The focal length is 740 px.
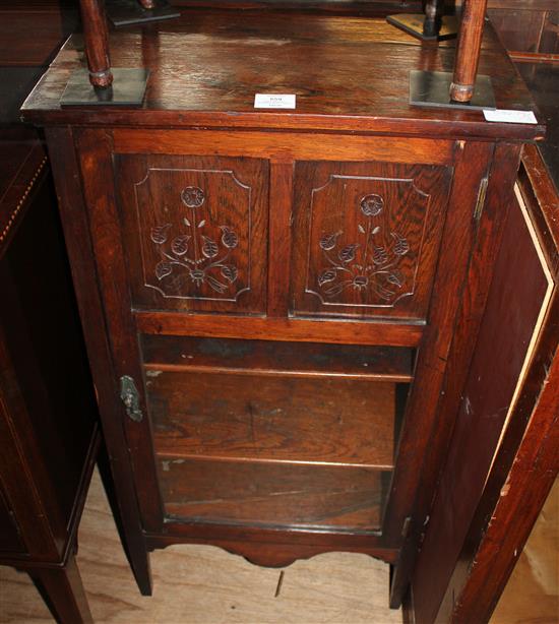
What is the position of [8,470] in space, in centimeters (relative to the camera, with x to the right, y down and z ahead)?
(-40, 23, 109)

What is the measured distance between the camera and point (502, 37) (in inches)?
49.1

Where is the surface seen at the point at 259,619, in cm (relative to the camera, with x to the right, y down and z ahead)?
(-4, 65, 156)

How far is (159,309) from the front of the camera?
105 centimetres

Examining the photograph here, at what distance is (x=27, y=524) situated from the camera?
46.8 inches

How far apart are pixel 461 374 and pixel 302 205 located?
0.36m

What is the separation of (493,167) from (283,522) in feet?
2.68

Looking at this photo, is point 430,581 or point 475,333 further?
point 430,581

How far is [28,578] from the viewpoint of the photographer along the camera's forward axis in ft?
5.30

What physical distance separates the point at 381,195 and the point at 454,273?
0.50 feet

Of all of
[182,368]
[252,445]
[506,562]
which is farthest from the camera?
[252,445]

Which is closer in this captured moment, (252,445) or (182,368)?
(182,368)

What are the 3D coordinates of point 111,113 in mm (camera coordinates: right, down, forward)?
(-186, -219, 817)

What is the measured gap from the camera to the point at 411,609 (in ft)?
4.82

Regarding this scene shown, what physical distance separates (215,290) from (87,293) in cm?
18

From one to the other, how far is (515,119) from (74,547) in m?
1.05

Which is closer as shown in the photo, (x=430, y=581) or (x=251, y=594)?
(x=430, y=581)

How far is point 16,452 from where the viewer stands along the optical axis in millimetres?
1068

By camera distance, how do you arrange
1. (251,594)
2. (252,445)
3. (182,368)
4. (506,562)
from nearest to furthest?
(506,562) → (182,368) → (252,445) → (251,594)

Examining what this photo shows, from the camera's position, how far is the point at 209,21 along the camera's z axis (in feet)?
3.47

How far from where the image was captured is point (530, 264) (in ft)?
2.76

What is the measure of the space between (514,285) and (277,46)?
440 millimetres

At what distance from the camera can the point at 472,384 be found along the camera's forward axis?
1.07m
